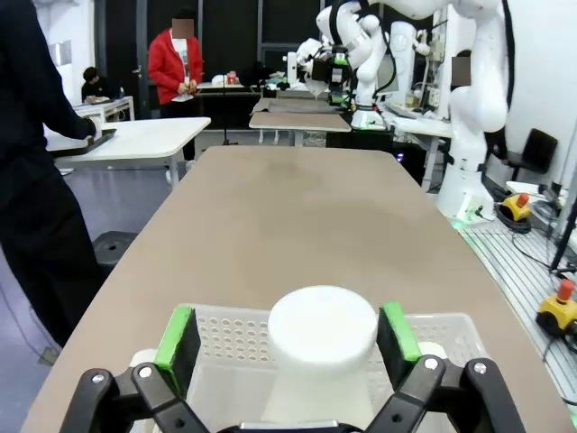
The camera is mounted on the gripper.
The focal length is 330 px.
Between the point at (93, 78) and the point at (491, 85), the one closer to the camera is the point at (491, 85).
The point at (545, 104) lies at roughly 8 feet from the camera.
Between the point at (306, 22) and the point at (175, 251), the object deeper in the scene is the point at (306, 22).
Looking through the camera, the point at (197, 150) is about 12 feet away.
The actual distance between the point at (491, 85) and the point at (306, 22) is close to 14 feet.
The point at (545, 104) and the point at (442, 261) sit about 10 feet from each other.
